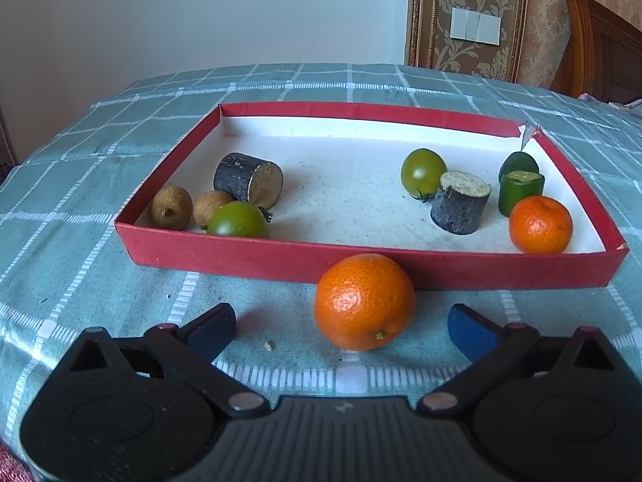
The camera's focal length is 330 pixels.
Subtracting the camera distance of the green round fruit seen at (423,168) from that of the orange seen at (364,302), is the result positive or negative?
negative
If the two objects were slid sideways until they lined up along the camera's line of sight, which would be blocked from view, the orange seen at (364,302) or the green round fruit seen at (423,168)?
the green round fruit
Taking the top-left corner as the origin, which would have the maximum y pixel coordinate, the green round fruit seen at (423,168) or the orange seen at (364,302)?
the orange
